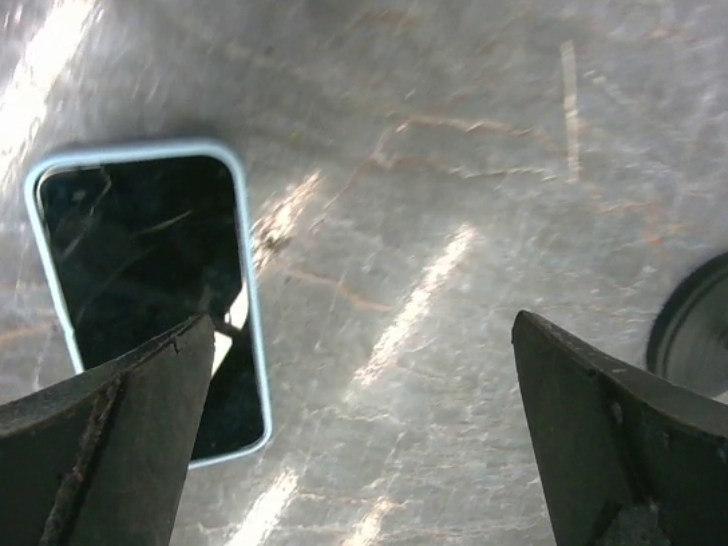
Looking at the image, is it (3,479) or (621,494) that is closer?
(3,479)

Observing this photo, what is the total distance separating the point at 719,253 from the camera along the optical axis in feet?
1.09

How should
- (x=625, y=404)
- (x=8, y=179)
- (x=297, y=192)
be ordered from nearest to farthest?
1. (x=625, y=404)
2. (x=8, y=179)
3. (x=297, y=192)

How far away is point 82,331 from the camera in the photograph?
0.21m

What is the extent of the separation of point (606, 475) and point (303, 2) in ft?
0.60

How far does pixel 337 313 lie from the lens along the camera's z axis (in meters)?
0.26

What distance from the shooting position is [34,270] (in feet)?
0.66

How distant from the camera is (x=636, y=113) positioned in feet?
0.87

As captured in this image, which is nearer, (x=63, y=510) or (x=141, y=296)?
(x=63, y=510)

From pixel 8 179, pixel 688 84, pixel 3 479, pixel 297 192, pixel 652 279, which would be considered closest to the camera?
pixel 3 479

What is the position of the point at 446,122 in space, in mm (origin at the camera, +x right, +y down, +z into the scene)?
(37, -67, 233)

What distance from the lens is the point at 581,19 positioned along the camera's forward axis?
233 mm

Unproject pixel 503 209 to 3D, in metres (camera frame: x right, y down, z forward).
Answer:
(0.070, -0.032, 0.263)

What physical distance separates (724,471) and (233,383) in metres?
0.21

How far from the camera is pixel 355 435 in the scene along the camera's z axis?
29.4cm

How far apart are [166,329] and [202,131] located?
8.2cm

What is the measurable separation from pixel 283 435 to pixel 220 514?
0.06 m

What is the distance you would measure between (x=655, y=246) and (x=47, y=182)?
31.3 centimetres

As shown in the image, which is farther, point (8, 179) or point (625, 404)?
point (8, 179)

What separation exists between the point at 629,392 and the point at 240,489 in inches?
9.57

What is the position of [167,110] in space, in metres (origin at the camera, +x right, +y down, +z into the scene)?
(-0.073, -0.061, 0.194)

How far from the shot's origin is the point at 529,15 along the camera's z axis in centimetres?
22.5

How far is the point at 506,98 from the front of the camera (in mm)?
238
